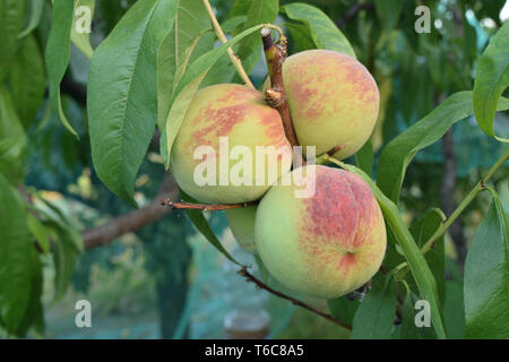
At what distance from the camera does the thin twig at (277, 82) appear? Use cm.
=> It's about 38.3 cm away.
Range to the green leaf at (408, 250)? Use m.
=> I'd say 0.372 m.
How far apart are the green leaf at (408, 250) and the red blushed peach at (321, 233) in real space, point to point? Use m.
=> They're about 0.042 m apart.
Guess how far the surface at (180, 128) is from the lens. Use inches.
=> I'd say 15.4 in.
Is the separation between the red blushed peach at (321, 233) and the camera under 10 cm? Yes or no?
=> No
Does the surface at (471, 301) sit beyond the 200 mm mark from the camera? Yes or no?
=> Yes
